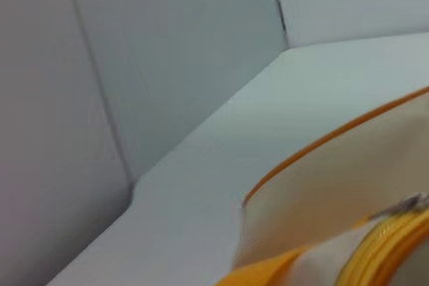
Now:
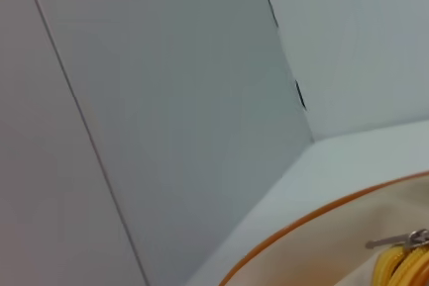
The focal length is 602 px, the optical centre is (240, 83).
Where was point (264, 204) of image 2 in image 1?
[235, 101]
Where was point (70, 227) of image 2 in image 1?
[53, 95]
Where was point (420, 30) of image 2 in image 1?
out of view
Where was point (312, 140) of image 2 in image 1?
[288, 46]
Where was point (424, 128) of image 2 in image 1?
[394, 43]
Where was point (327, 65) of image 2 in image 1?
out of view
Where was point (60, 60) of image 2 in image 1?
out of view
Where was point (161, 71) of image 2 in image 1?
out of view
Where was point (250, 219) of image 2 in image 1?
[221, 113]
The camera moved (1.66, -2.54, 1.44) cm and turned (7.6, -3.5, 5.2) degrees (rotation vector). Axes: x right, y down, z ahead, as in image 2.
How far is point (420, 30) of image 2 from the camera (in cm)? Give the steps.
Match in image 1: out of view, so can't triangulate
Estimated depth ~ 78.9 cm
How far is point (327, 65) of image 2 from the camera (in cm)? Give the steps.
Match in image 1: out of view, so can't triangulate
Estimated depth ~ 86.0 cm
